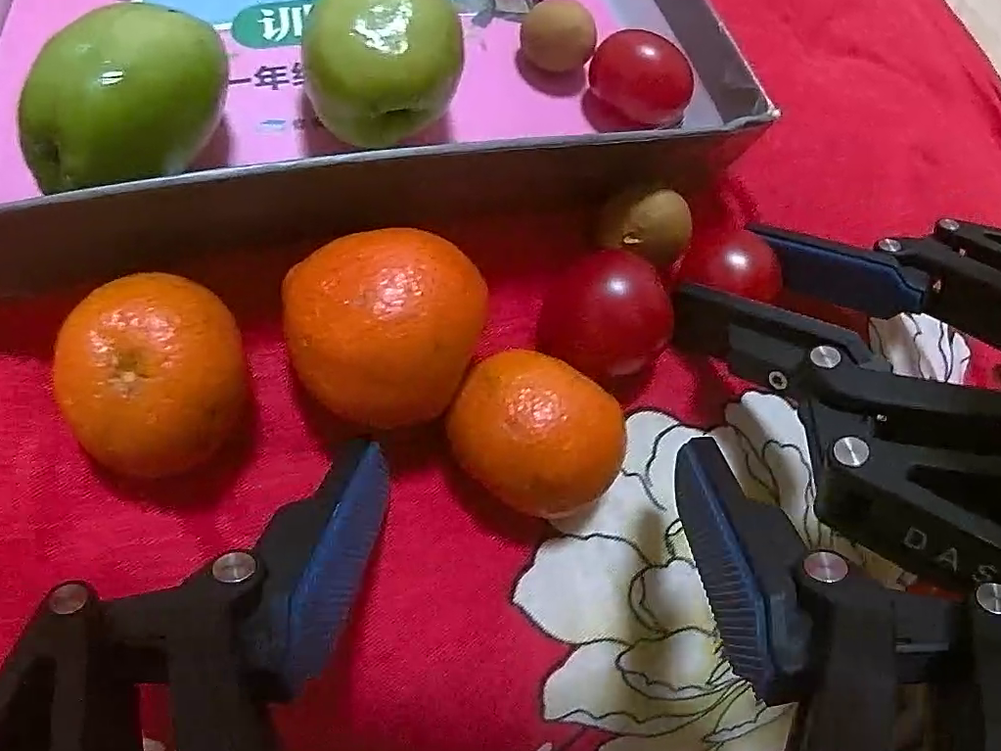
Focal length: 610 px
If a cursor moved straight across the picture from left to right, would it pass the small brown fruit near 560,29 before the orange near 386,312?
no
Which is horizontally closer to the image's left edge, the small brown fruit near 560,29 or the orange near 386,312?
the orange
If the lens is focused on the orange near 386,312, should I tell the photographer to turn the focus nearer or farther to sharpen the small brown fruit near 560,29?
farther
